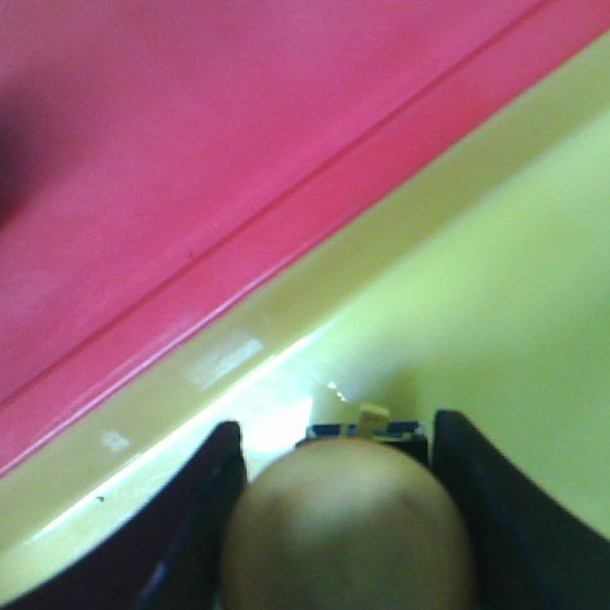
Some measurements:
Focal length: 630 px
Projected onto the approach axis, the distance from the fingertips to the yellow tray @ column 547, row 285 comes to 6.2 centimeters.
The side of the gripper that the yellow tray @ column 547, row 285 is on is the right.
